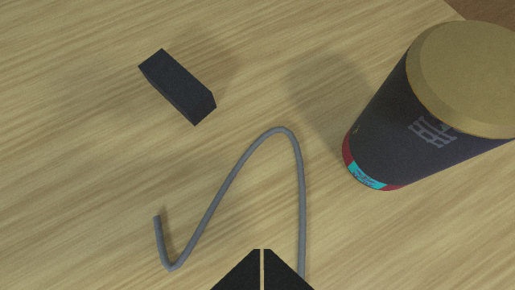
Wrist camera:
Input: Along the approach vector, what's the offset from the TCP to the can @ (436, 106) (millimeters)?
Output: 22 mm.
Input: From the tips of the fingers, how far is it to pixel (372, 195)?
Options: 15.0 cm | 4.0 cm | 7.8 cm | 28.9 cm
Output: 15.0 cm
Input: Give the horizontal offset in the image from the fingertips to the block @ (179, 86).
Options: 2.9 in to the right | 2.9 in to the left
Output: 2.9 in to the left
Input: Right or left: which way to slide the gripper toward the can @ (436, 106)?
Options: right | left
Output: right
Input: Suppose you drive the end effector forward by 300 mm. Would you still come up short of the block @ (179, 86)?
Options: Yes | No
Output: No
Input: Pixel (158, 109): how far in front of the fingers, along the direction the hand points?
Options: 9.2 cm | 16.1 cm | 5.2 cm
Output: 16.1 cm
